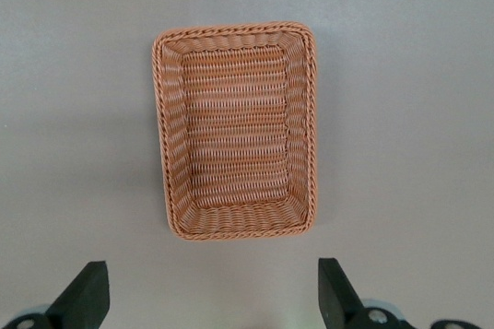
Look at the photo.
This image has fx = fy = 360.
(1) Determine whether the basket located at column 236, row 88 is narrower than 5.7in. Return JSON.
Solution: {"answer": false}
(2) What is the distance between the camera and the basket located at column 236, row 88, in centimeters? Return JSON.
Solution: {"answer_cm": 59.6}
